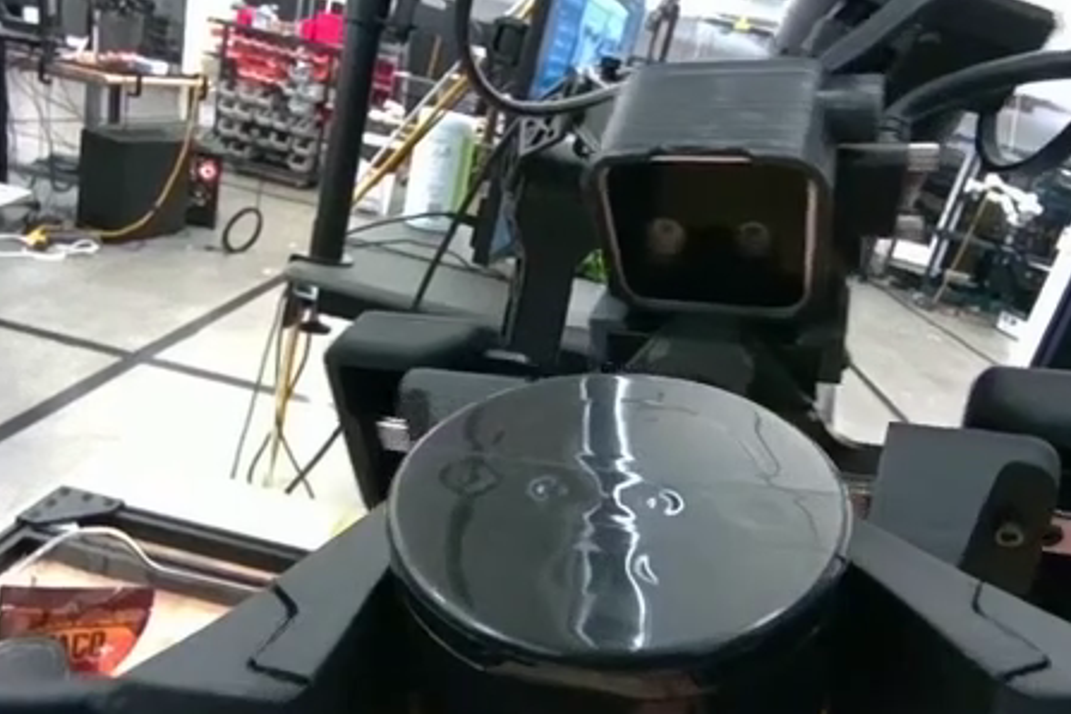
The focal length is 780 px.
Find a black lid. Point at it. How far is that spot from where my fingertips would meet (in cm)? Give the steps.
Where the fingertips would meet: at (603, 516), depth ≈ 11.0 cm
Black lid: at (616, 521), depth ≈ 7.4 cm
Forward = object depth − fingertip depth = 7.4 − 11.0 = -3.6 cm
Right of the fingertips ≈ -0.2 cm
Down from the fingertips ≈ -0.6 cm
Distance = √(forward² + right² + down²) = √((-3.6)² + (-0.2)² + (-0.6)²) = 3.7 cm
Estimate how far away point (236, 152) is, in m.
5.363
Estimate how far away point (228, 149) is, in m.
5.344
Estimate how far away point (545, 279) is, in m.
0.576
